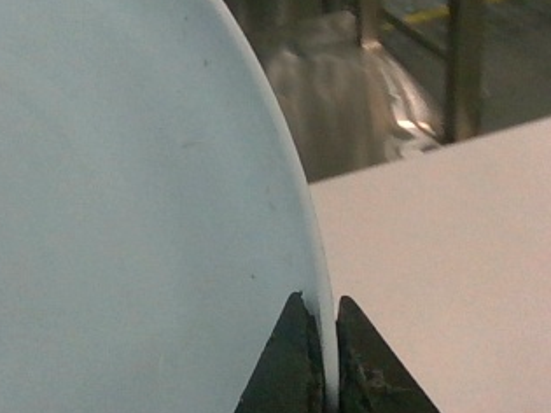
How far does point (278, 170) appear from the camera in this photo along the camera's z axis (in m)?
0.092

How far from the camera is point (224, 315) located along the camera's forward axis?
0.343 feet

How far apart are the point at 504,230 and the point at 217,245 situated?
0.505 m

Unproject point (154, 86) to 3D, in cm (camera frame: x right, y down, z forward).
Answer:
(-2.0, -1.9, 11.3)

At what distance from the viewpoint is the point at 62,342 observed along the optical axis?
0.400 ft

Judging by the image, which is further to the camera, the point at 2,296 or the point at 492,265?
the point at 492,265

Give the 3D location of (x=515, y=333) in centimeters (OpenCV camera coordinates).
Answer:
(16.5, 8.7, 49.6)

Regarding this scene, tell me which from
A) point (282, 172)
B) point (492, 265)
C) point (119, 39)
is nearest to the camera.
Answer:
point (282, 172)

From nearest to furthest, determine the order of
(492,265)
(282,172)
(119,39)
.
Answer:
(282,172) → (119,39) → (492,265)

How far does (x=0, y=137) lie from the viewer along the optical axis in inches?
4.96

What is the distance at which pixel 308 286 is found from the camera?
92 millimetres

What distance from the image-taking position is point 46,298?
123mm

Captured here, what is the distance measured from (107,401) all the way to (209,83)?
0.187 ft

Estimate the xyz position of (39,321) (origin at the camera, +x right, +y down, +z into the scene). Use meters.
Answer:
(-0.042, 0.020, 0.123)

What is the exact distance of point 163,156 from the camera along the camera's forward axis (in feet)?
0.375

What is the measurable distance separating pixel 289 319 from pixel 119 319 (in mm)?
42

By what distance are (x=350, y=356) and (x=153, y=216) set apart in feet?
0.153

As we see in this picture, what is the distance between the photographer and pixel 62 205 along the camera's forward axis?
12.2cm

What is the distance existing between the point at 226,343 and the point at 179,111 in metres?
0.036

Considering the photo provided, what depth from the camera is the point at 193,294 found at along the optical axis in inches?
4.36

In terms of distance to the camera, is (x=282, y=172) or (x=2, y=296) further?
(x=2, y=296)

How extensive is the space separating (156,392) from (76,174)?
0.040m
